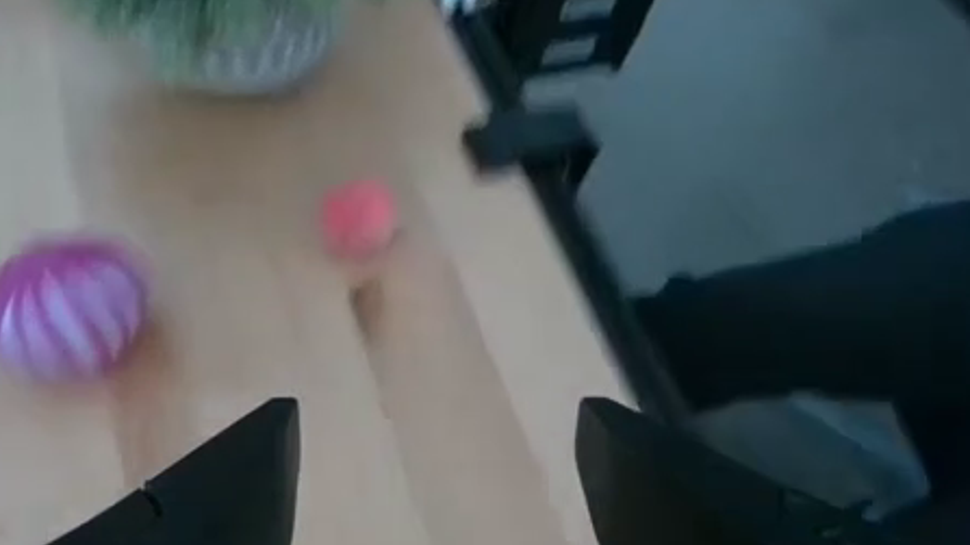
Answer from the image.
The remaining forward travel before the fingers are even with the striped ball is 10.5 cm.
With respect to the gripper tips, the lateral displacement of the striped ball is 10.8 cm to the left.
